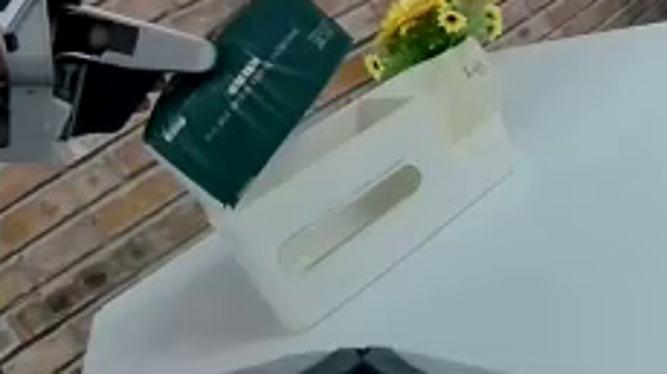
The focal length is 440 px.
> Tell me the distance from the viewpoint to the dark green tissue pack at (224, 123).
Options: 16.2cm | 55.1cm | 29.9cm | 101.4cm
29.9cm
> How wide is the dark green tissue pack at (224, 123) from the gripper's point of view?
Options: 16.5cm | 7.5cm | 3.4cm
7.5cm
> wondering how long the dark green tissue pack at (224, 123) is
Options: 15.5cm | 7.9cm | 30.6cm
15.5cm
